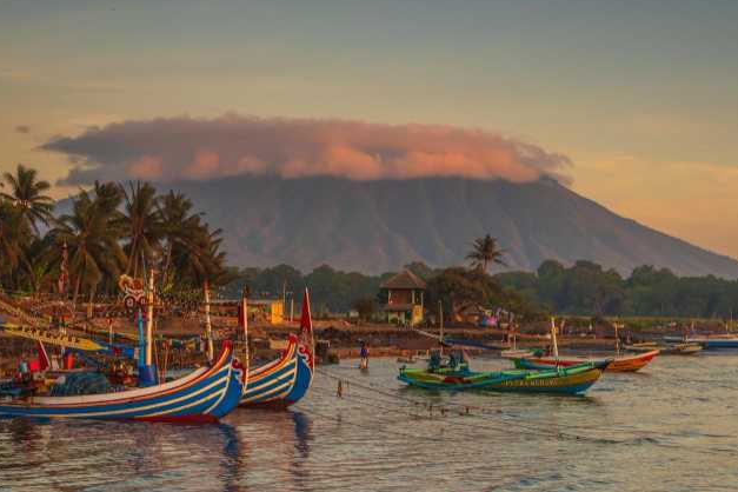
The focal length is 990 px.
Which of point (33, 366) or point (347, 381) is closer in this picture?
point (33, 366)

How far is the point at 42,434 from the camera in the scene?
41.1m

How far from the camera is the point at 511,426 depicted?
47.1 metres

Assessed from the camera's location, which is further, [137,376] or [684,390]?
[684,390]

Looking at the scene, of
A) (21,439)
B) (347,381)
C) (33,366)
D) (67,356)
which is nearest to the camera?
(21,439)

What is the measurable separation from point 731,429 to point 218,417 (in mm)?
24390

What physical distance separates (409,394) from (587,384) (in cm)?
1140

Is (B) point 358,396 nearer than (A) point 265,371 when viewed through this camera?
No

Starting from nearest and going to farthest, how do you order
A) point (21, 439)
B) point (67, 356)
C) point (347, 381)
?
1. point (21, 439)
2. point (67, 356)
3. point (347, 381)

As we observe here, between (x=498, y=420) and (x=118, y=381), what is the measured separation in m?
18.9

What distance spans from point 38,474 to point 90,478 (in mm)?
1890

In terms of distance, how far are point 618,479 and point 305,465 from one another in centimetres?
1074

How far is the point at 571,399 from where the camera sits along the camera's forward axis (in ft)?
203

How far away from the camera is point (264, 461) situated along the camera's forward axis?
35581mm

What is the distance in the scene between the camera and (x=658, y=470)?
35182 millimetres

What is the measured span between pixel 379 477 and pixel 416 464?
3.00 metres

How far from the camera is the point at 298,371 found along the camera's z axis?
52.2 m

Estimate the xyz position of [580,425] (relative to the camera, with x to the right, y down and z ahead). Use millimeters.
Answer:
(10236, 8686, 48038)

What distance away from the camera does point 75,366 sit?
7444 centimetres

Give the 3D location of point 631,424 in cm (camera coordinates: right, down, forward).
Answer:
(1291, 878, 4892)

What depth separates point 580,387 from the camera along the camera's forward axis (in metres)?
63.6

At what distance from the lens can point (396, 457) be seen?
122ft

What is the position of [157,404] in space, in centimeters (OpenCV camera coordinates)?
(-943, 705, 4393)
